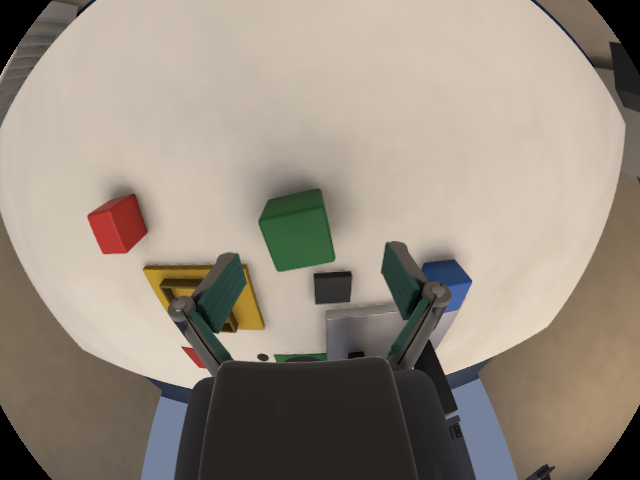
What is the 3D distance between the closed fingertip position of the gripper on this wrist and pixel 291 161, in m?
0.12

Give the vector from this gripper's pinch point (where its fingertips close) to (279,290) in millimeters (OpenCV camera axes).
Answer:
(-50, 57, 159)

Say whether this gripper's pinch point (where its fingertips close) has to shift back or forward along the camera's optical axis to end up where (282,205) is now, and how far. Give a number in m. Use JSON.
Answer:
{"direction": "forward", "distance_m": 0.061}

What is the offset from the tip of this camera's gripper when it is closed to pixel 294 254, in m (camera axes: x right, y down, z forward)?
(-0.017, 0.000, 0.063)

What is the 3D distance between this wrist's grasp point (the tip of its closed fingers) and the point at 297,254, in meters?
0.07

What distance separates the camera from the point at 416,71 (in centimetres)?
16.0

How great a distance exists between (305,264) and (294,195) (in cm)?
7.0

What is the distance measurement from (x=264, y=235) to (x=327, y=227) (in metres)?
0.06

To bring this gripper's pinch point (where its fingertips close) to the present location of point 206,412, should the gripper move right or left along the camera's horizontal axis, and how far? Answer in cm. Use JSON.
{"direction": "left", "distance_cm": 2.2}

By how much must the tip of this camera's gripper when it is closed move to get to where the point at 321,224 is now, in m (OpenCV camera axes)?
(0.008, -0.027, 0.049)

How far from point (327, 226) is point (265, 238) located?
0.183 feet

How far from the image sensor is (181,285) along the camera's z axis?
249 mm

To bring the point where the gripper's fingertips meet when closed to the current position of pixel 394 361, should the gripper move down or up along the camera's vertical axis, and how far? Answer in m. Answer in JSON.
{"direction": "down", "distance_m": 0.032}

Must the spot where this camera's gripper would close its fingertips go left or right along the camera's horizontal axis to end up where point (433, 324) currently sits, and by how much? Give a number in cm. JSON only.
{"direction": "right", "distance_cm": 5.9}

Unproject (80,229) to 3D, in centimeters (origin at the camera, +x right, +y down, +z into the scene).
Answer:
(-43.2, -1.9, 21.7)

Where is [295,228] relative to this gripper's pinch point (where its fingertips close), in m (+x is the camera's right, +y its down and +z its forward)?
(-0.014, -0.024, 0.049)

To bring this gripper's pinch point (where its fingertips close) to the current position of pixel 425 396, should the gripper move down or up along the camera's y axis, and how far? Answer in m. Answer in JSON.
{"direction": "down", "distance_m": 0.026}

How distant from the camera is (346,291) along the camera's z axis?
28.6cm

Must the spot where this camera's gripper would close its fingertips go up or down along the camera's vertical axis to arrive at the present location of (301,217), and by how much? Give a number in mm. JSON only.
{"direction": "up", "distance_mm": 32}

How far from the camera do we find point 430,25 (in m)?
0.13
